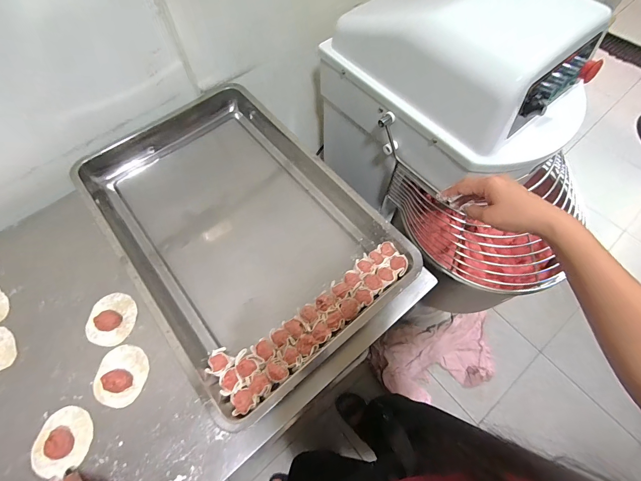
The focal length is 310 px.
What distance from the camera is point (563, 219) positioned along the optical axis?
32.6cm

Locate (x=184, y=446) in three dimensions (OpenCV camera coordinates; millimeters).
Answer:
(-191, 289, 428)

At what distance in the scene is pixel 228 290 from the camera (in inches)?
20.74

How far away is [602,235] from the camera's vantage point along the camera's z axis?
137.7cm

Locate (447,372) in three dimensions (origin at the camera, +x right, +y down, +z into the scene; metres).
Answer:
(0.484, 0.501, 1.159)

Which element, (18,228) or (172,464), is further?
(18,228)

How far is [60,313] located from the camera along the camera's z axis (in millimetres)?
502

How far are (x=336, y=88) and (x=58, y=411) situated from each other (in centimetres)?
78.8

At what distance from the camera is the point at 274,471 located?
1034mm

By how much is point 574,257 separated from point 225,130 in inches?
26.25

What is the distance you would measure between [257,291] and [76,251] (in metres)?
0.34

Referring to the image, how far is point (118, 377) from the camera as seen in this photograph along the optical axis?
1.482 feet

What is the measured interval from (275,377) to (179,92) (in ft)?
1.99

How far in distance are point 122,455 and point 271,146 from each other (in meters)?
0.58

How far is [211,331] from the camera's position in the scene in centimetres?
49.5

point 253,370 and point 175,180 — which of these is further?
point 175,180

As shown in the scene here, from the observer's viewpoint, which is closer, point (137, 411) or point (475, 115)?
point (137, 411)

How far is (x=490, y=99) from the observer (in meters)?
0.48

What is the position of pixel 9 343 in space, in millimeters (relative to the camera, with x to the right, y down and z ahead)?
(-491, 162, 482)

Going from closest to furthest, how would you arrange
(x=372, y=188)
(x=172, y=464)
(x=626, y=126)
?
(x=172, y=464) → (x=372, y=188) → (x=626, y=126)

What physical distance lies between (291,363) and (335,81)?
615 millimetres

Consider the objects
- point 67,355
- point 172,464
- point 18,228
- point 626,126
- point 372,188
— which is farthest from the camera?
point 626,126

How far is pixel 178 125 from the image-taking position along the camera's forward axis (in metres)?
0.67
